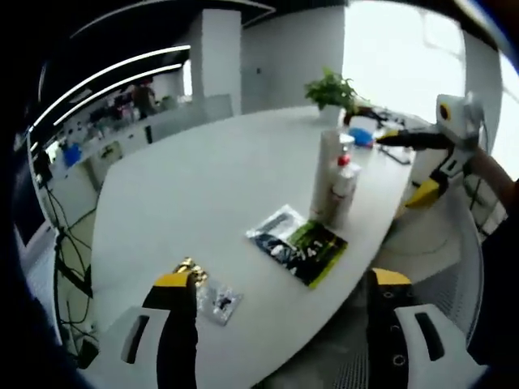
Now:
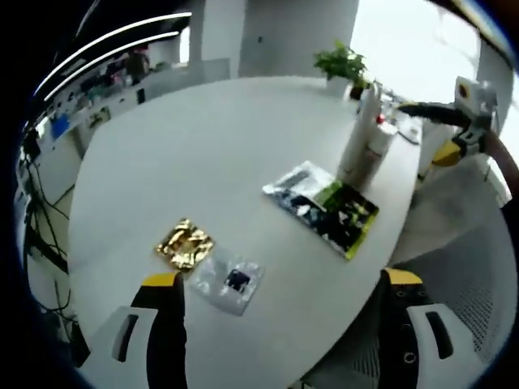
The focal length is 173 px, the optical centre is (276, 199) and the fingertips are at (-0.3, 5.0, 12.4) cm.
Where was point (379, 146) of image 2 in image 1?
[342, 188]
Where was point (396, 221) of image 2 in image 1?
[367, 251]
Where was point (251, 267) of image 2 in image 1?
[232, 293]
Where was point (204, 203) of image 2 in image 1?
[201, 245]
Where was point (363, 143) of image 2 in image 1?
[327, 186]
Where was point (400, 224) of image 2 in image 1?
[372, 253]
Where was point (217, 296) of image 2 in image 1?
[208, 312]
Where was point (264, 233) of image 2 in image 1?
[245, 269]
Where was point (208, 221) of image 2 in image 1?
[204, 258]
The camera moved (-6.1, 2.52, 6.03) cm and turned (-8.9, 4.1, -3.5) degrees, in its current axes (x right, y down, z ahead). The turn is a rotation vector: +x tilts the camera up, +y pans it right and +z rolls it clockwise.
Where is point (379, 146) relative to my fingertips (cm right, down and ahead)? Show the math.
In image 1: (342, 188)
Lens distortion: too large to triangulate
Estimated depth ≈ 21.2 cm
Right of the camera ≈ 15.1 cm
Down from the camera ≈ -7.9 cm
From the fingertips = (right, down, depth) - fingertips = (15.1, -7.9, 21.2) - (-0.3, 5.0, 12.4) = (15.4, -12.9, 8.8) cm
Between the fingers? no
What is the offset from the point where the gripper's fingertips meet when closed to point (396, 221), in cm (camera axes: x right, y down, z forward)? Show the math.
In image 1: (367, 251)
Lens distortion: too large to triangulate
Estimated depth ≈ 24.4 cm
Right of the camera ≈ 20.7 cm
Down from the camera ≈ 3.8 cm
From the fingertips = (right, down, depth) - fingertips = (20.7, 3.8, 24.4) - (-0.3, 5.0, 12.4) = (21.0, -1.2, 12.0) cm
Between the fingers? no
